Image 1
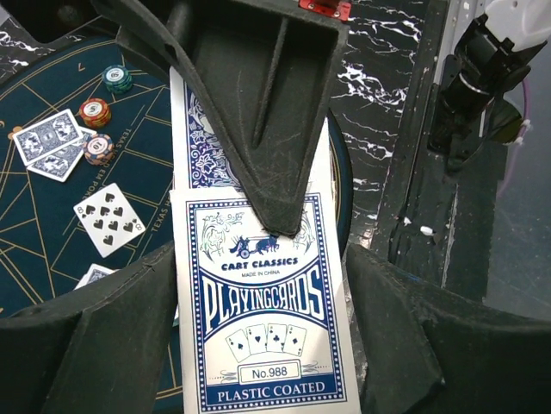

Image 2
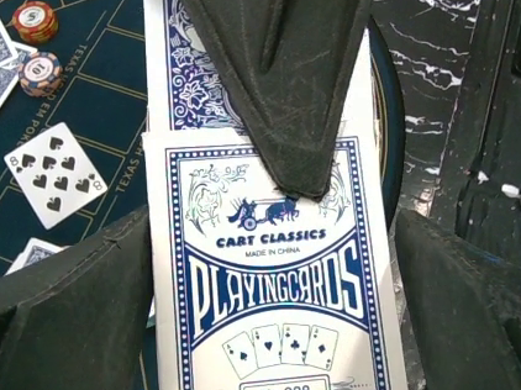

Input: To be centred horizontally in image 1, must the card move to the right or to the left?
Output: right
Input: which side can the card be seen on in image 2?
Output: left
